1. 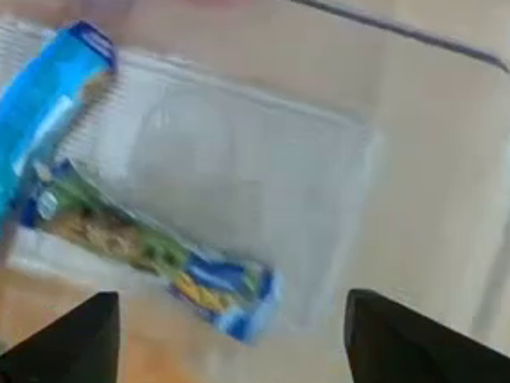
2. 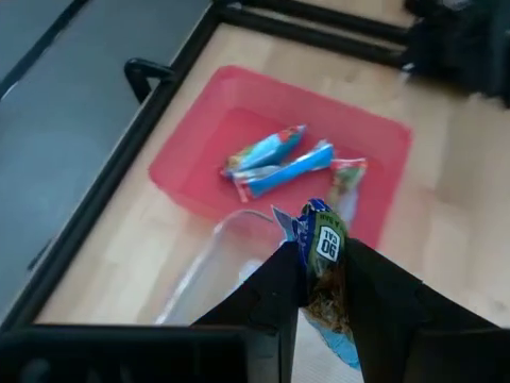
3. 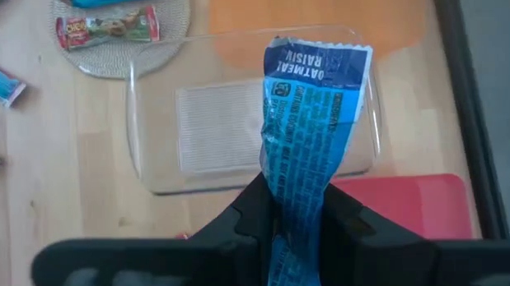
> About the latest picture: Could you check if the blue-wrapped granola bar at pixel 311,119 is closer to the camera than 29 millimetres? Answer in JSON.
{"estimate": false}
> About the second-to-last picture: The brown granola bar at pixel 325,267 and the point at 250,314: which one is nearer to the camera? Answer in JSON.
{"estimate": "point at 250,314"}
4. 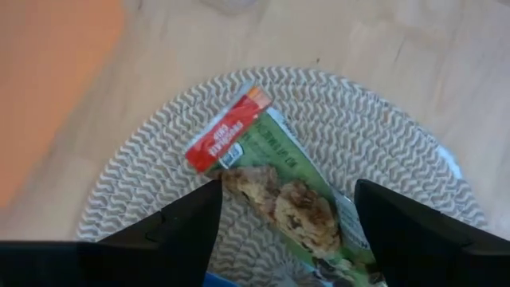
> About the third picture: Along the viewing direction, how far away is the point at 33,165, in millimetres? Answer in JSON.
{"estimate_mm": 345}
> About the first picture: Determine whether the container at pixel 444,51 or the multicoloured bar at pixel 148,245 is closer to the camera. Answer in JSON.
{"estimate": "multicoloured bar"}
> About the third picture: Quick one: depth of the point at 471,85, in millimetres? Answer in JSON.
{"estimate_mm": 339}
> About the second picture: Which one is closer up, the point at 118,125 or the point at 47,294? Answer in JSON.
{"estimate": "point at 47,294"}
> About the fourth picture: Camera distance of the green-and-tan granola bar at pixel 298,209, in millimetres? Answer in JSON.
{"estimate_mm": 110}
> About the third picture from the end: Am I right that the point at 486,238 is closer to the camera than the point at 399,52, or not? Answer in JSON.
{"estimate": true}
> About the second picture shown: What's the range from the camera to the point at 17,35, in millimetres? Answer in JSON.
{"estimate_mm": 1743}
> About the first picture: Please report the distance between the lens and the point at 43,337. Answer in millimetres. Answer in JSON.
{"estimate_mm": 77}
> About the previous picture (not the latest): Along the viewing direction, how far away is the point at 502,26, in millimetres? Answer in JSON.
{"estimate_mm": 357}
